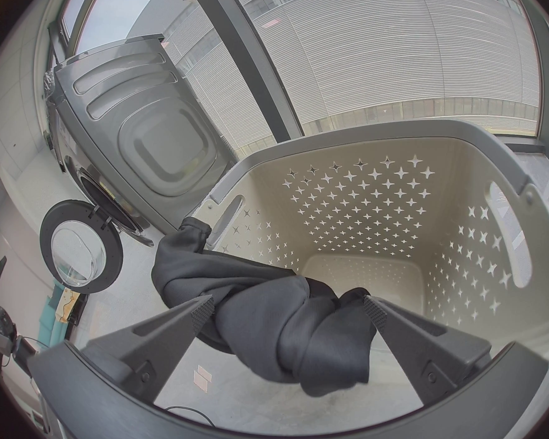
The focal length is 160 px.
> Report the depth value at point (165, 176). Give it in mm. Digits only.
372
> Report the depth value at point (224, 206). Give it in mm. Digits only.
269
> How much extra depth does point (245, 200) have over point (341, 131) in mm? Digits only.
105
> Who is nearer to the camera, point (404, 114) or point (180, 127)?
point (180, 127)
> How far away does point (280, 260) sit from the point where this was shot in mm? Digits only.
390
